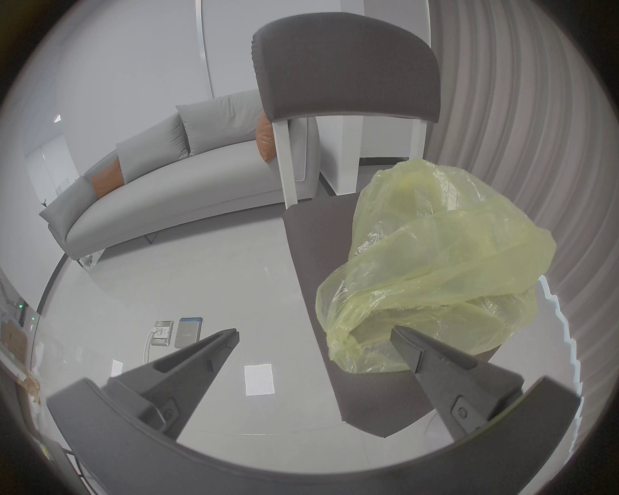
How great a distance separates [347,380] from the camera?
132mm

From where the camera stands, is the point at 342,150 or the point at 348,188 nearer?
the point at 342,150

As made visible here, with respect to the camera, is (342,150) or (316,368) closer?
(316,368)

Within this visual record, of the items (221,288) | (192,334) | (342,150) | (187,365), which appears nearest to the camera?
(187,365)

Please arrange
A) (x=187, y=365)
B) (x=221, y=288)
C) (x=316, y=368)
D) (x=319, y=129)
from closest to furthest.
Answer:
(x=187, y=365), (x=316, y=368), (x=221, y=288), (x=319, y=129)

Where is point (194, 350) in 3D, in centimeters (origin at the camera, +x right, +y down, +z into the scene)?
(-5.4, 4.8, 6.1)

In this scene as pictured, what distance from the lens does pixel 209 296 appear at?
68.1cm

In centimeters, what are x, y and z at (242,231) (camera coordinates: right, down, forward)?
(-41.3, -10.5, 98.2)

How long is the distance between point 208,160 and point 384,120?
1.58 metres

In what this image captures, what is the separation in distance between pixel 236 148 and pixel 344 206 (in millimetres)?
909

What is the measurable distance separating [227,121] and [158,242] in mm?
999

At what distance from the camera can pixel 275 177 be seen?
79.1 cm

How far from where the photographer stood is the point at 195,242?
94.2 centimetres

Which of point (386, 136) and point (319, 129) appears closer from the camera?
point (319, 129)

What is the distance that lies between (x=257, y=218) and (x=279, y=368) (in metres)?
0.88

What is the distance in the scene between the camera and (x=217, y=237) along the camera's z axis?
0.95 metres

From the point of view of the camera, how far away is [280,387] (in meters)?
0.44

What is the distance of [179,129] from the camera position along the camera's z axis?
2.830ft

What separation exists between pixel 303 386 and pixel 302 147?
3.190 feet

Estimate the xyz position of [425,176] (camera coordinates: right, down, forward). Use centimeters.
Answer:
(15.2, -9.5, 18.4)

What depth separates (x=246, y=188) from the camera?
821 mm

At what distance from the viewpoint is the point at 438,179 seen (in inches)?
6.78

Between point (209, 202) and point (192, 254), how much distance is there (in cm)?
32.7
